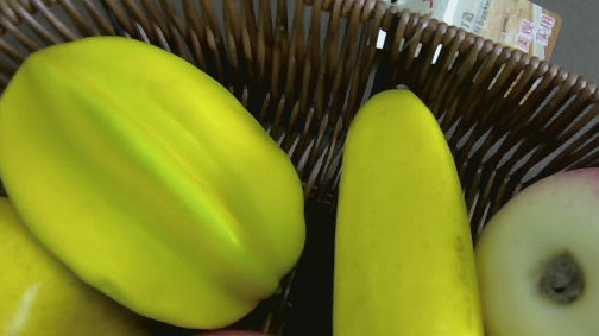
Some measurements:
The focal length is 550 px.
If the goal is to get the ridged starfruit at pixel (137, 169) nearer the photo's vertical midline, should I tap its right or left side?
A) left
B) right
A
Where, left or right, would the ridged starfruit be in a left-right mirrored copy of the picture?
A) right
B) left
A
